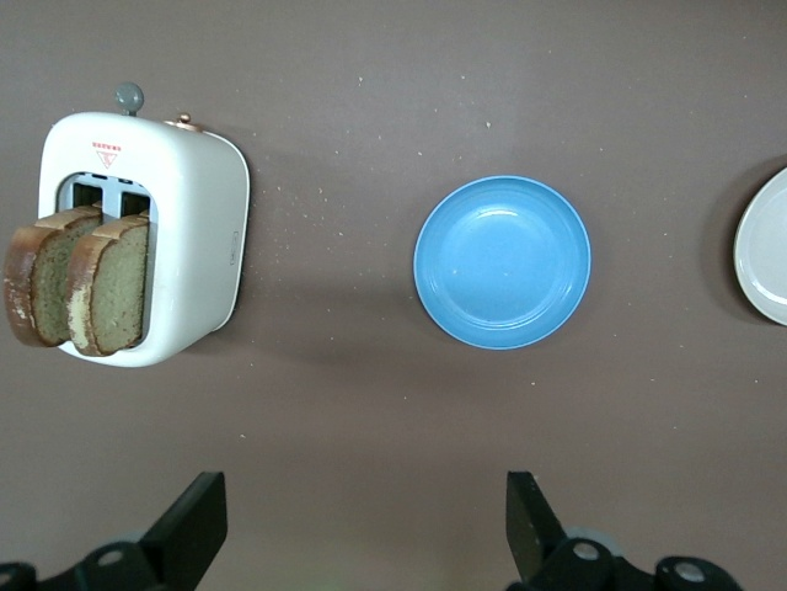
Depth from the camera, the blue plate at column 501, row 265 as reference: is the bread slice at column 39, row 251 farther or closer?
Closer

Toward the bread slice: must the blue plate at column 501, row 265 shift left or right in the frame?
Left

I'm curious, is the blue plate at column 501, row 265 narrower than 500 millimeters? Write 1 for yes and 0 for no.
1

